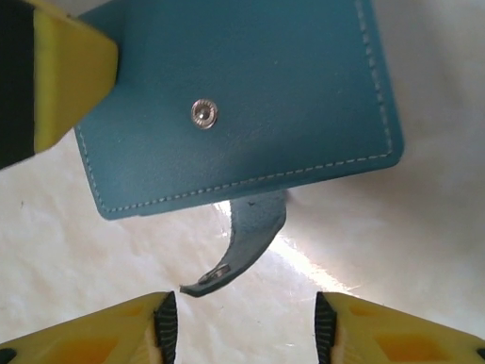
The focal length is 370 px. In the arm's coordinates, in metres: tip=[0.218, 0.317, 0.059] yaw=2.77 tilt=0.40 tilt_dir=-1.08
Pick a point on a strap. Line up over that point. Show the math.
Strap: pixel (257, 215)
Going straight down, the gripper lands at: (286, 238)
Offset right in the picture ≈ -0.010 m
Offset up in the picture ≈ 0.010 m
Picture right, in the arm's axes = (cos(yaw), sin(yaw)) = (cos(2.77), sin(2.77)) = (-0.932, 0.363)
Picture up, in the arm's axes = (-sin(yaw), cos(yaw)) = (-0.363, -0.932)
Move = offset right * picture right + offset up * picture up = -0.010 * (-0.932, 0.363) + 0.010 * (-0.363, -0.932) = (0.006, -0.013) m
Goal = tip + move = (0.218, 0.317) + (0.006, -0.013) = (0.224, 0.304) m
Length of the move = sqrt(0.006^2 + (-0.013)^2) = 0.014 m
Lined up before the move (within 0.02 m)? 0.014 < 0.02, so yes
